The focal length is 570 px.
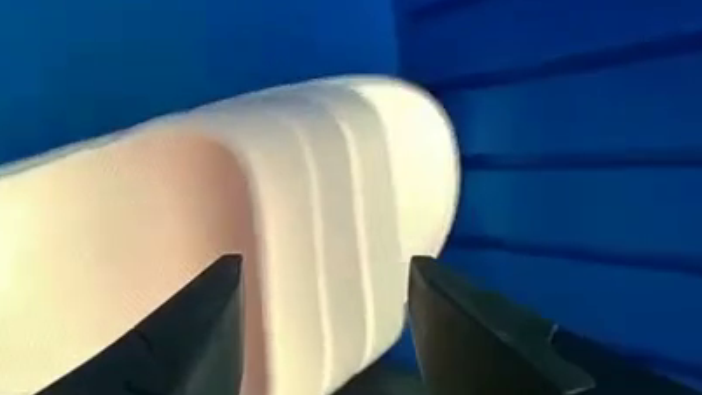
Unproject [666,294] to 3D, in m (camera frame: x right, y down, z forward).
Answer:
(0.091, 0.028, 0.177)

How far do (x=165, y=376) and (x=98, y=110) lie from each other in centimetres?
13.1

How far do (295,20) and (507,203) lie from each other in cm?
10.4

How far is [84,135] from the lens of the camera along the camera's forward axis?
0.167 m

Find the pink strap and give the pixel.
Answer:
(332, 203)

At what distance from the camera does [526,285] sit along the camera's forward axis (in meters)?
0.212

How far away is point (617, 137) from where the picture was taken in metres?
0.181

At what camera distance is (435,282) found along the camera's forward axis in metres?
0.094

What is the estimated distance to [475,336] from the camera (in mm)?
80

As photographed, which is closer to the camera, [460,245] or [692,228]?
[692,228]

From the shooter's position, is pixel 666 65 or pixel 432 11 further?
pixel 432 11

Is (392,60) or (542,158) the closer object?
(542,158)

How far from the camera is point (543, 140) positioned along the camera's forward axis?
0.200m

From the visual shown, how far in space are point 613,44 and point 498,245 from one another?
7.9 cm

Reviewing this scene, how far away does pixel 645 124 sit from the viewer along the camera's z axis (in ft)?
0.573

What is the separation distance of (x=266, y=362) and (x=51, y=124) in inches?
3.78

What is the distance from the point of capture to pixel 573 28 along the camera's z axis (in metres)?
0.189

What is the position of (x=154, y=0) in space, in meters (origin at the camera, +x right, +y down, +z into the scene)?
(-0.065, -0.065, 0.182)
